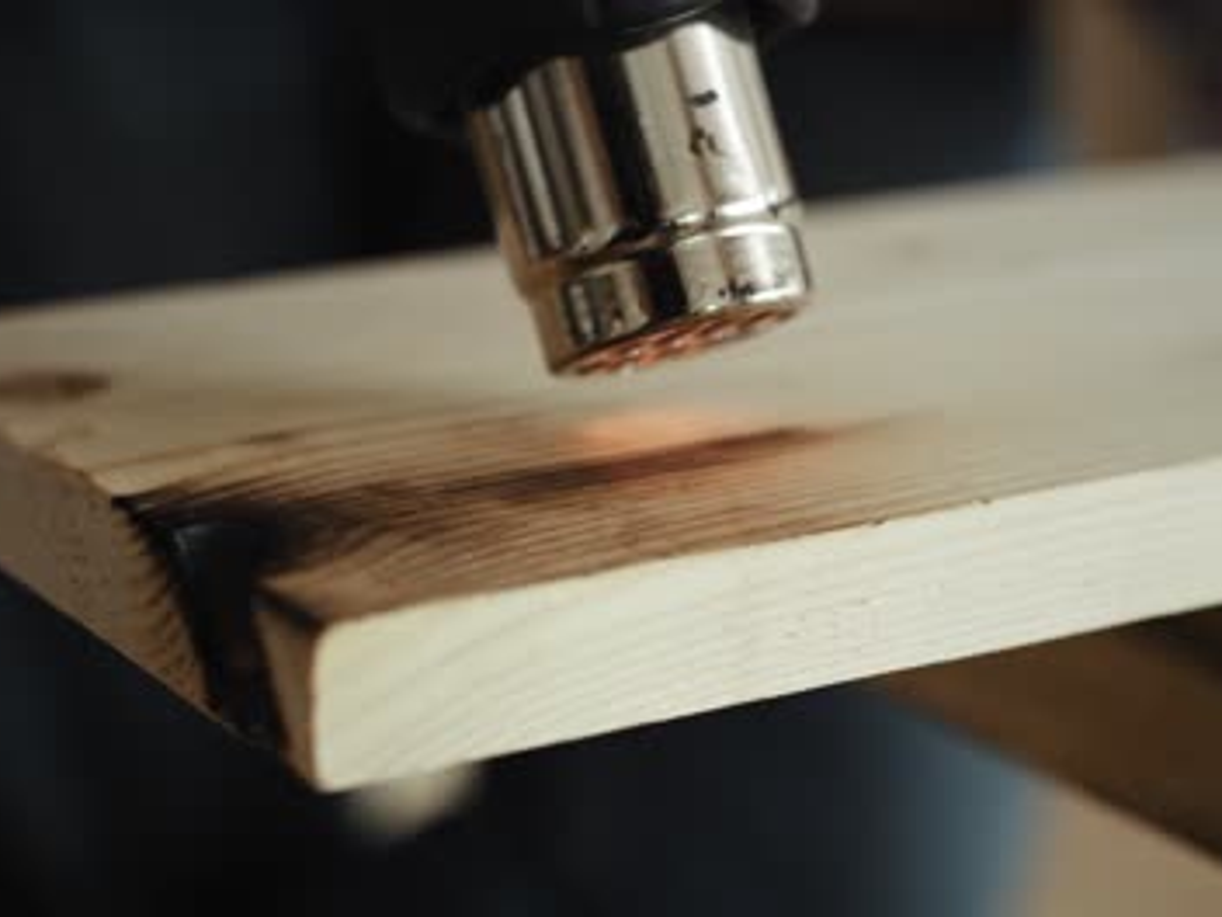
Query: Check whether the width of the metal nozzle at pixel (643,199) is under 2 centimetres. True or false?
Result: false
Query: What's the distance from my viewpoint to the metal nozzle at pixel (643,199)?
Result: 42.3 centimetres
